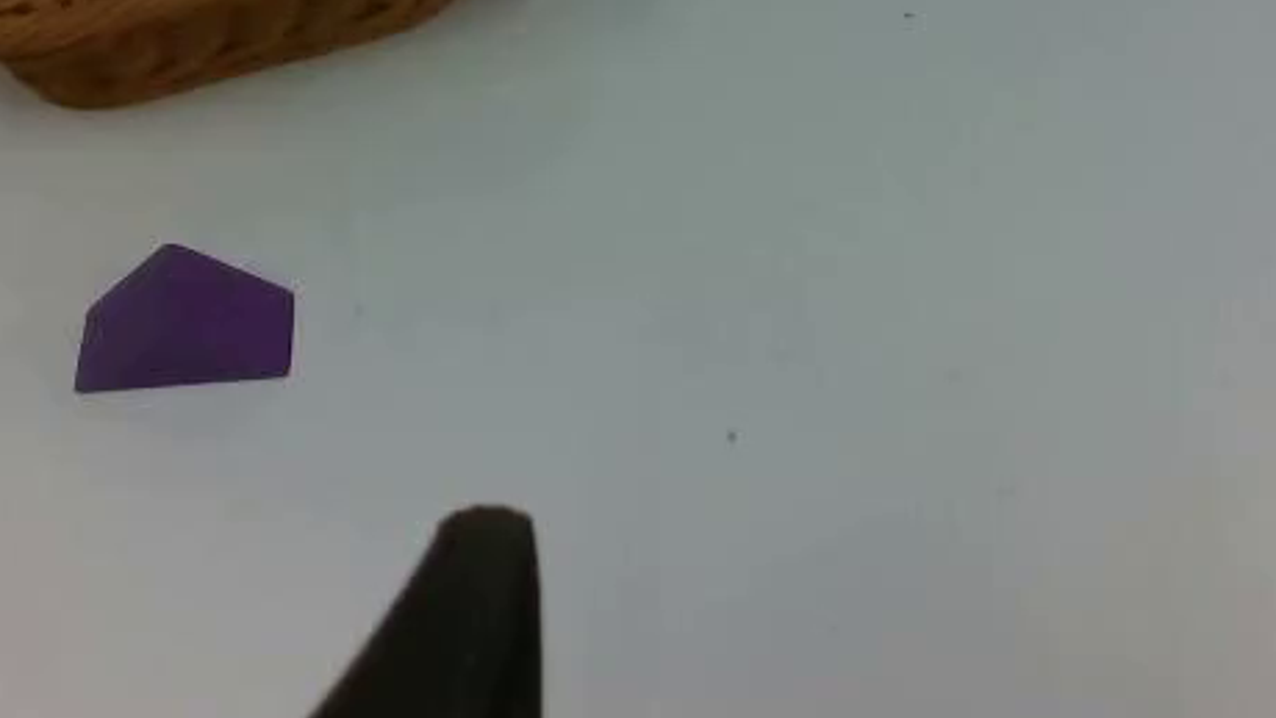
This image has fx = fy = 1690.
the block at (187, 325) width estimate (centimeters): 6
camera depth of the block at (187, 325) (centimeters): 48
